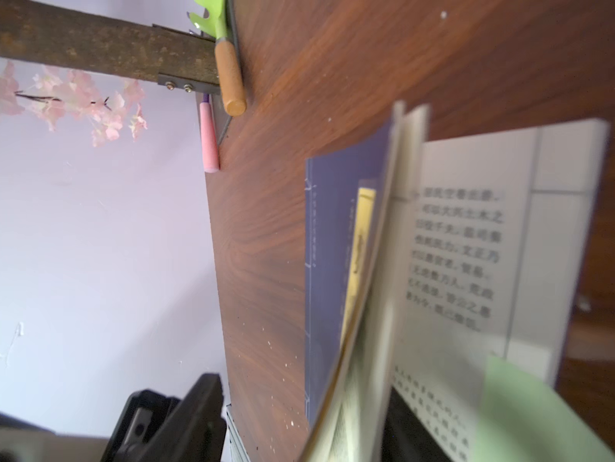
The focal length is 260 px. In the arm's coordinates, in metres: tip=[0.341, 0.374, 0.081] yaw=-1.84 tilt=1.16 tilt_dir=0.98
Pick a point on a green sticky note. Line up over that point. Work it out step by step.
Green sticky note: pixel (542, 412)
Spot straight below the gripper: (395, 342)
Offset right in the picture ≈ 0.050 m
Offset up in the picture ≈ 0.007 m (measured in the arm's xy plane; from this camera angle, the point appears below the landing spot)
Picture right, in the arm's axes = (cos(yaw), sin(yaw)) = (cos(-1.84), sin(-1.84)) = (-0.266, -0.964)
Picture up, in the arm's axes = (-sin(yaw), cos(yaw)) = (0.964, -0.266)
Move = offset right × picture right + offset up × picture up = 0.050 × (-0.266, -0.964) + 0.007 × (0.964, -0.266) = (-0.007, -0.050) m
New position = tip + move = (0.341, 0.374) + (-0.007, -0.050) = (0.334, 0.324) m
Length of the move = √((-0.007)² + (-0.050)²) = 0.050 m
Lined up already (within 0.02 m)? 0.050 ≥ 0.02, so no
